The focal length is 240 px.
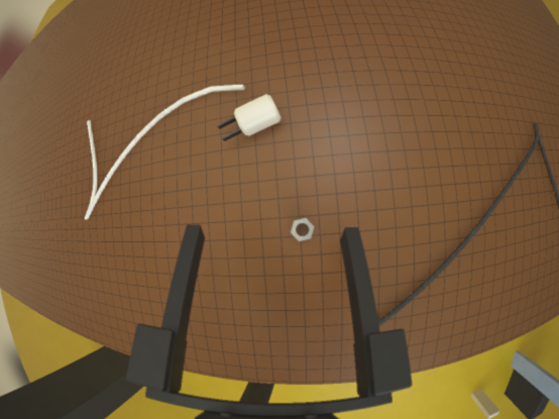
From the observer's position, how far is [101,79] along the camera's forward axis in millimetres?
237

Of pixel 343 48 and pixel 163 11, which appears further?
pixel 163 11

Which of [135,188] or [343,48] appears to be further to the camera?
[135,188]

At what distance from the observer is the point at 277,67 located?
0.197 meters

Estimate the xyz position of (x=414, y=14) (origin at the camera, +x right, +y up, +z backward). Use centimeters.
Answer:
(15.3, 21.3, -17.5)

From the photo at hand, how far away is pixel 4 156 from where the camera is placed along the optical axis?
0.305m

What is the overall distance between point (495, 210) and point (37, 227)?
0.614 meters

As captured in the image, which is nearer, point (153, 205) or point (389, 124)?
point (389, 124)

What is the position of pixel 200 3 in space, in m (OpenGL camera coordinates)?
(-0.098, 0.263, -0.215)

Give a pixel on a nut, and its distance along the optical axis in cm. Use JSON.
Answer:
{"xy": [302, 236], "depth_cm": 18.1}

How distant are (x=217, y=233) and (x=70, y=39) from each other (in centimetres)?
53.5

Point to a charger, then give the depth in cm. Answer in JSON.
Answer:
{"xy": [253, 117], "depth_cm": 17.6}

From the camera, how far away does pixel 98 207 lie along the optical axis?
0.226m

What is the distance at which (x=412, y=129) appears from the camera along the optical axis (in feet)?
0.581

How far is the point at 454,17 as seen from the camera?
6.52 inches

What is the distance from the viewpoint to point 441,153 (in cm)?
17.2

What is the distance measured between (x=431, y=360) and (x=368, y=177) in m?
0.187

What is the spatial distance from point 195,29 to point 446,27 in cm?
29.1

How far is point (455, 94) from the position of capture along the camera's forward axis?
6.66 inches
